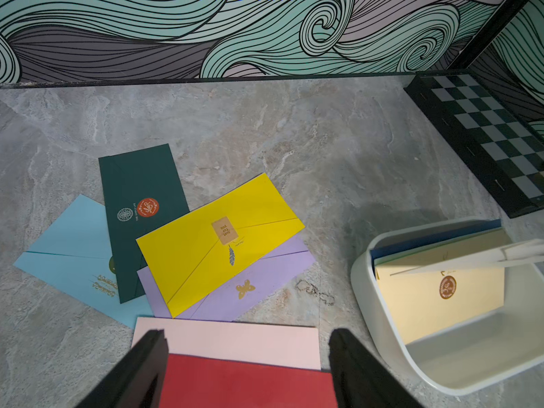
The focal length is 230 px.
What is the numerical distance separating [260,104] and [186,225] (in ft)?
0.95

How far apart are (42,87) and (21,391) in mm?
454

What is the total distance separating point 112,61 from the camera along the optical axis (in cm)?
42.4

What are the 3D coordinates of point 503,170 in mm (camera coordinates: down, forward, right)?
(-59, 478, 427)

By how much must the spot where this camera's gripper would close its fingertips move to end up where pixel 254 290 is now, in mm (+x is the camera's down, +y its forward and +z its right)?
(57, 208, -14)

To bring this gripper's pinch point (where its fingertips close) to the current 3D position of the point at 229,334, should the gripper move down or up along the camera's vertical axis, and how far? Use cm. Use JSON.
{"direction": "down", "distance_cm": 9.6}

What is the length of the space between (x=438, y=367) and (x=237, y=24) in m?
0.61

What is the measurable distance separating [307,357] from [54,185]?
416 mm

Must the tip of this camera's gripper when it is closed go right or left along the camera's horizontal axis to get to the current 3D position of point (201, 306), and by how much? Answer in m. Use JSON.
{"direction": "left", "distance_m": 0.079}

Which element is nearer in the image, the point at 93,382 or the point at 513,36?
the point at 93,382

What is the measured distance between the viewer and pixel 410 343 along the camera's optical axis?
319mm

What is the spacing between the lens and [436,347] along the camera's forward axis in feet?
1.06

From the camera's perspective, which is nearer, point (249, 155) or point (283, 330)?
point (283, 330)

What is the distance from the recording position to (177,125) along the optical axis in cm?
40.4

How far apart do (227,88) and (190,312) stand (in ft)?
1.35

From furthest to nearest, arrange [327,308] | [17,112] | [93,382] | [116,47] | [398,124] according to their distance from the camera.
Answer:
[398,124] > [116,47] > [17,112] > [327,308] > [93,382]

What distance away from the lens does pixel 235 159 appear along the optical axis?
0.40 metres

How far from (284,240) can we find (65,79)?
522mm

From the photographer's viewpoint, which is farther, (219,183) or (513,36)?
(513,36)

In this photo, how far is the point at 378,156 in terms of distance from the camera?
0.48 meters

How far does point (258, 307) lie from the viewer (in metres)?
0.29

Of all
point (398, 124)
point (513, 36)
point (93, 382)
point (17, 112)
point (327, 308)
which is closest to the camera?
point (93, 382)

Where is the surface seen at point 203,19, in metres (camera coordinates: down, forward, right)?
(-0.329, 0.430, -0.132)

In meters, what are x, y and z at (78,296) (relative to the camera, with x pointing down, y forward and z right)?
(0.108, 0.257, -0.240)

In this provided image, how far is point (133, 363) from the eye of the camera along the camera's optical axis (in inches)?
2.63

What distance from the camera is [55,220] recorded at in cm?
28.6

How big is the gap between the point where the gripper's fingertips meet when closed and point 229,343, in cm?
20.5
